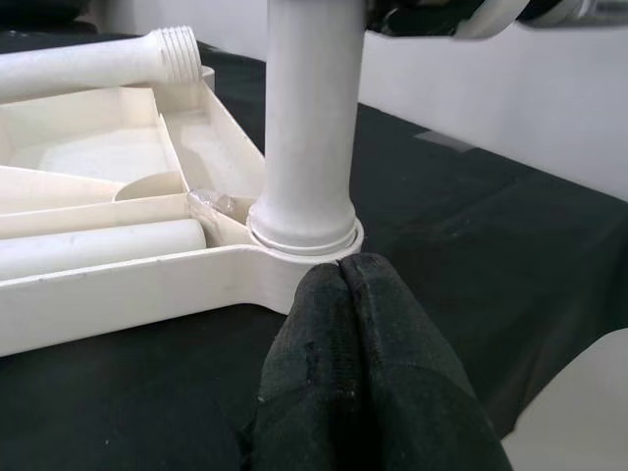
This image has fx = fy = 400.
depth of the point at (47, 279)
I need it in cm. Looks like 14.7 cm.
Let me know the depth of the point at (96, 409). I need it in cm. The depth is 15.6 cm.
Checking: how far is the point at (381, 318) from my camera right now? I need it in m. Roughly 0.068 m from the viewpoint.
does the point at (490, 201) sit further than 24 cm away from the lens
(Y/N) Y
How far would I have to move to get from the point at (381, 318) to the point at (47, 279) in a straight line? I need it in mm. Just about 137 mm.
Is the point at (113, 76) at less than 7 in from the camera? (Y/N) N
